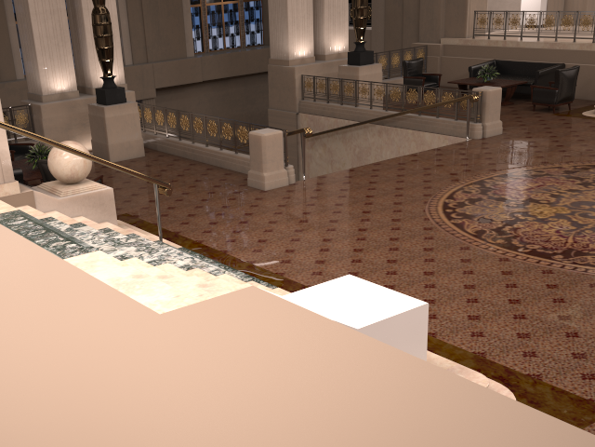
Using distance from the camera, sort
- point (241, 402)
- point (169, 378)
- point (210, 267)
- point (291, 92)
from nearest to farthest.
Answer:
point (241, 402)
point (169, 378)
point (210, 267)
point (291, 92)

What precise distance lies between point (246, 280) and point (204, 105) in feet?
61.3

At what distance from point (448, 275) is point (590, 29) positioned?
646 inches

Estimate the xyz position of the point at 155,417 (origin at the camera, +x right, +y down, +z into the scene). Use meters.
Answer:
(-0.72, 0.98, 4.03)

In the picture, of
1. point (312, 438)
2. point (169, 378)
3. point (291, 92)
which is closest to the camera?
point (312, 438)

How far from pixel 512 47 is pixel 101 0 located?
32.4ft

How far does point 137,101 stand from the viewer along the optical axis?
24096 millimetres

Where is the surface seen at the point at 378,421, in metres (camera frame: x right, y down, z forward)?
(0.40, 0.96, 3.94)

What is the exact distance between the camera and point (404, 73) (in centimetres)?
1979

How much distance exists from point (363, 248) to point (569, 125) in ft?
25.8

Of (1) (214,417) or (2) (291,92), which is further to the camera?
(2) (291,92)

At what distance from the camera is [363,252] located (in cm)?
942

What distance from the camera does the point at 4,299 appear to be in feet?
18.8

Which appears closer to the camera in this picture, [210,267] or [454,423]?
[454,423]

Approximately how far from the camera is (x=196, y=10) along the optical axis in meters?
25.5

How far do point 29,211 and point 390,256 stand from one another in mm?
3934

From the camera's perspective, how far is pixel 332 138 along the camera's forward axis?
712 inches

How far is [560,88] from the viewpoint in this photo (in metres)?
17.0

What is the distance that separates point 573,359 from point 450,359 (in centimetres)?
96

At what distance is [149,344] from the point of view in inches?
193

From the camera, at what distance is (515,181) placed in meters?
12.2

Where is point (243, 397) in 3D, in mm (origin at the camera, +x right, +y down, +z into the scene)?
(-282, 904, 4215)

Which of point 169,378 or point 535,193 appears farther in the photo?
point 535,193
